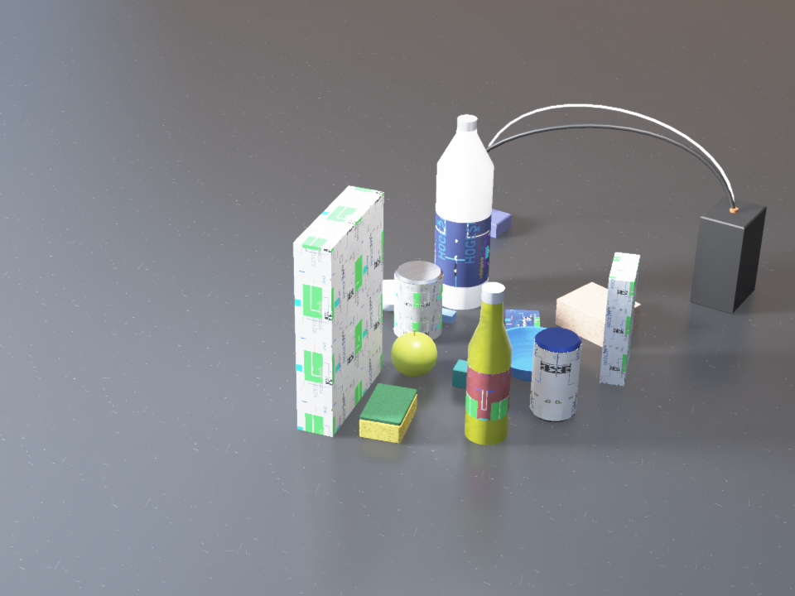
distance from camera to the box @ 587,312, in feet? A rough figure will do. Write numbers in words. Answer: eight feet
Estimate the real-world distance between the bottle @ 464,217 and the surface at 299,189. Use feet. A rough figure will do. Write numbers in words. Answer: two feet
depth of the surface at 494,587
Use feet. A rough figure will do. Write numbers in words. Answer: six feet
